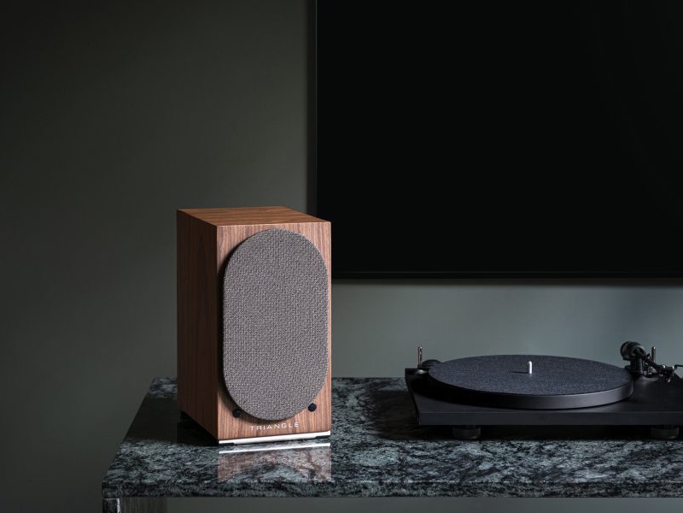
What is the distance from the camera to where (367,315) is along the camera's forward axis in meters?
2.42

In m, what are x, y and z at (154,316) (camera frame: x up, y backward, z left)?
(-0.14, -2.40, 0.45)

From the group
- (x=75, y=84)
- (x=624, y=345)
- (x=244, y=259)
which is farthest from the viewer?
(x=75, y=84)

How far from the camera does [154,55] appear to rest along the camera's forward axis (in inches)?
92.0

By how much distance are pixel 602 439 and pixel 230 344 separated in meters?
0.56

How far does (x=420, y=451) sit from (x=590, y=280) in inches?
43.1

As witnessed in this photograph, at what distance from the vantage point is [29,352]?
2398mm

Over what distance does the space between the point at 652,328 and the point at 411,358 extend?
1.91 ft

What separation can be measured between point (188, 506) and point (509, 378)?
115cm

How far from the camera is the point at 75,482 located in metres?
2.44

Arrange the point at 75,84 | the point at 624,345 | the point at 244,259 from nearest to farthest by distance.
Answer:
the point at 244,259 < the point at 624,345 < the point at 75,84

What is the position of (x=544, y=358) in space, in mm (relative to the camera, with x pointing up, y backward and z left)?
(-175, -1738, -348)

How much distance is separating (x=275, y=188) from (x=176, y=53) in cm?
39

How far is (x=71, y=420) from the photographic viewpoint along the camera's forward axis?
2.43 metres

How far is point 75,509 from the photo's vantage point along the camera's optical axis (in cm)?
244

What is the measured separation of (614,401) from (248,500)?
1.20 metres

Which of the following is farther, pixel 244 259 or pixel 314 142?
pixel 314 142

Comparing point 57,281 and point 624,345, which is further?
point 57,281

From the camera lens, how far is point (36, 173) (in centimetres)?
235

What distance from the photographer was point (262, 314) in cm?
144

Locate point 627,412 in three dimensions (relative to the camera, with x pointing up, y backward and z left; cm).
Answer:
(-23, -147, -41)

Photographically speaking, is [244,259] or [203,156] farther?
[203,156]

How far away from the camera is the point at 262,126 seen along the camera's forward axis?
2.36 m
